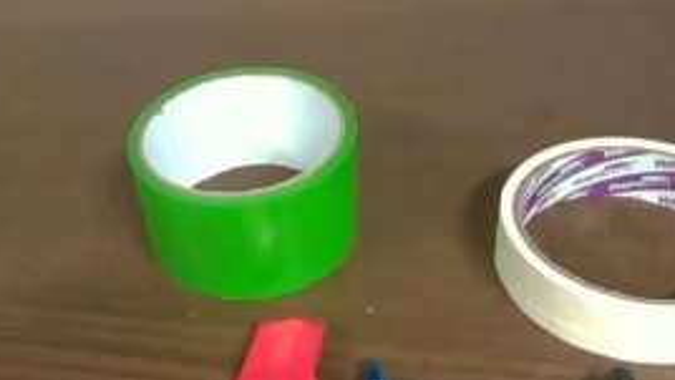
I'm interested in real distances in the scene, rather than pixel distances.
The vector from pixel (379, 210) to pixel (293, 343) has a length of 0.083 meters.
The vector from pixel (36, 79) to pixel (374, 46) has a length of 0.192 meters.
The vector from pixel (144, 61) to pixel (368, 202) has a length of 0.175 meters.
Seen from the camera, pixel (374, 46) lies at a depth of 0.455 meters.
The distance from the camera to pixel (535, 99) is 0.411 meters.
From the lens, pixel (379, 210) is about 0.356 meters away.
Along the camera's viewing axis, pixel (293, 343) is 0.295 meters out.
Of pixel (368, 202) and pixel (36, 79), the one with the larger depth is pixel (36, 79).
